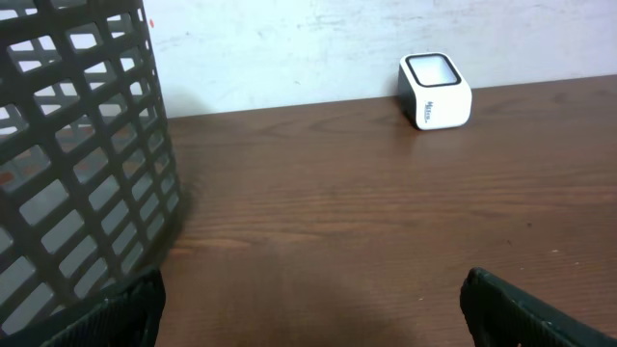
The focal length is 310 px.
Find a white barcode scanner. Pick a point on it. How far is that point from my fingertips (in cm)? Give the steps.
Where the fingertips would meet: pixel (308, 284), depth: about 9.5 cm
White barcode scanner: pixel (434, 87), depth: about 45.6 cm
Ahead = object depth - fingertip depth = 45.6 - 9.5 = 36.1 cm
Right of the fingertips: about 18.0 cm
Down from the fingertips: about -16.0 cm
Straight-line distance = sqrt(ahead^2 + right^2 + down^2) = sqrt(36.1^2 + 18.0^2 + (-16.0)^2) = 43.4 cm
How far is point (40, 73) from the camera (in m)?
0.156
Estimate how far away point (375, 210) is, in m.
0.349
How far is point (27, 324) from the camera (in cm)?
16.5
